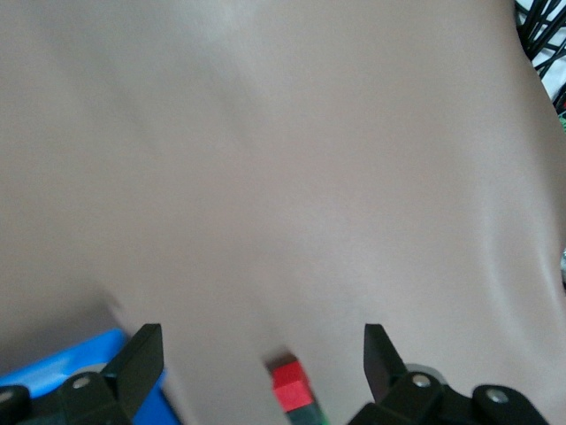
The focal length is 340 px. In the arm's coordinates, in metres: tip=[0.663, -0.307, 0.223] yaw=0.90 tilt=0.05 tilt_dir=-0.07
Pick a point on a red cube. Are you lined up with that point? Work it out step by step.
Red cube: pixel (290, 386)
Spot straight below the gripper: (270, 245)
Offset right in the picture: about 0.017 m
Offset up in the picture: about -0.157 m
Picture right, in the arm's axes = (cos(yaw), sin(yaw)) = (cos(0.90), sin(0.90)) = (0.622, 0.783)
Picture up, in the arm's axes = (-sin(yaw), cos(yaw)) = (-0.783, 0.622)
Move = offset right * picture right + offset up * picture up = 0.017 * (0.622, 0.783) + (-0.157) * (-0.783, 0.622) = (0.134, -0.084) m
New position = tip + move = (0.663, -0.307) + (0.134, -0.084) = (0.797, -0.391) m
Length of the move = sqrt(0.134^2 + (-0.084)^2) = 0.158 m
Lined up (within 0.02 m)? 0.158 >= 0.02, so no
